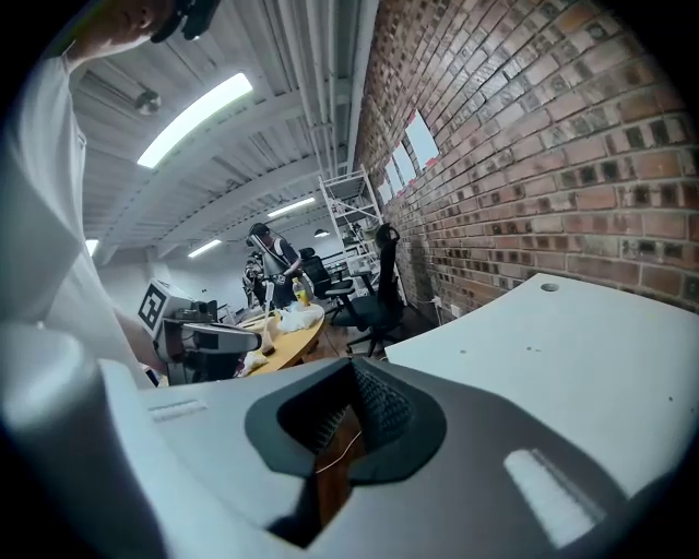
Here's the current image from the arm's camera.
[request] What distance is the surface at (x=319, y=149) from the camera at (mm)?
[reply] Looks like 2295 millimeters.
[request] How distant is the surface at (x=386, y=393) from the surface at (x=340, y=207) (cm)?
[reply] It comes to 231 centimeters.
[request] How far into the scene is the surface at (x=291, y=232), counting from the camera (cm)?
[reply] 439 centimeters from the camera.
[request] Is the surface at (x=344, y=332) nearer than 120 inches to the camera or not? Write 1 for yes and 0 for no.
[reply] 1
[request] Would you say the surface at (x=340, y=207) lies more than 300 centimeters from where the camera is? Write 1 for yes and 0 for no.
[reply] 0
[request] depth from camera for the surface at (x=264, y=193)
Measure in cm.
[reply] I'd estimate 300 centimeters.
